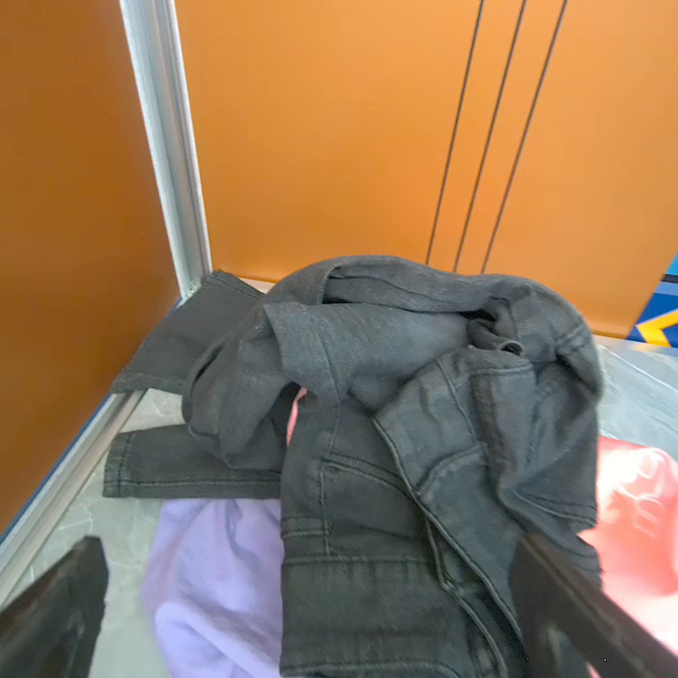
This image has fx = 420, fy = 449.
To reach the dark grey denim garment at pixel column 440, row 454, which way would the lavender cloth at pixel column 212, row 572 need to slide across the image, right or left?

right

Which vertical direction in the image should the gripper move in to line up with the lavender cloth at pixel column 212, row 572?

down

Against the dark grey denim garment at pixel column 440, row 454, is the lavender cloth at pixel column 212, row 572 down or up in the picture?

down

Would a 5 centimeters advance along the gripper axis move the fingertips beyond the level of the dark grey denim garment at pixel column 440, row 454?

no

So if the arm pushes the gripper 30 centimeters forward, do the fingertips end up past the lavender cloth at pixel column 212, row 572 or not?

yes

